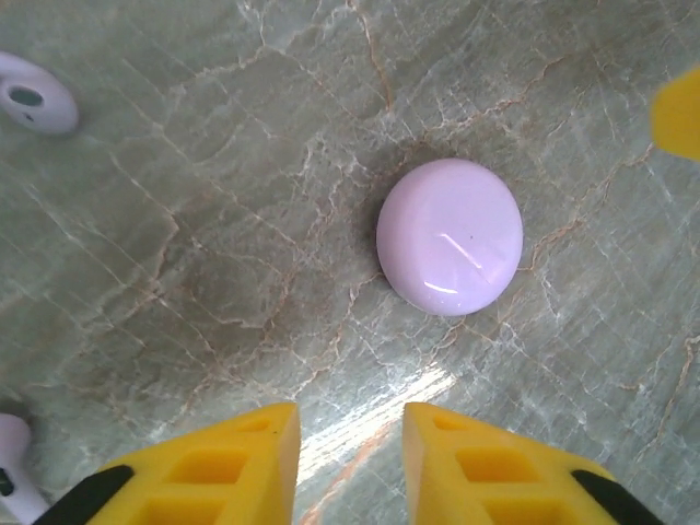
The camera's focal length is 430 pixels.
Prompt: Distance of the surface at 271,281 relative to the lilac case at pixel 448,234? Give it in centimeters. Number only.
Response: 5.5

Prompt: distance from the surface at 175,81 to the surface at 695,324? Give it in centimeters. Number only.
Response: 23.7

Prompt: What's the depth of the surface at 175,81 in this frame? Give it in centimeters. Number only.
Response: 11.9

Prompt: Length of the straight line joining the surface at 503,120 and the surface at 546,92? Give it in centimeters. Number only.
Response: 2.4

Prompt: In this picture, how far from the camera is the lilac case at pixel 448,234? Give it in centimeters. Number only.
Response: 12.8

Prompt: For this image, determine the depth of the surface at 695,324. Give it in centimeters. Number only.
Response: 19.7

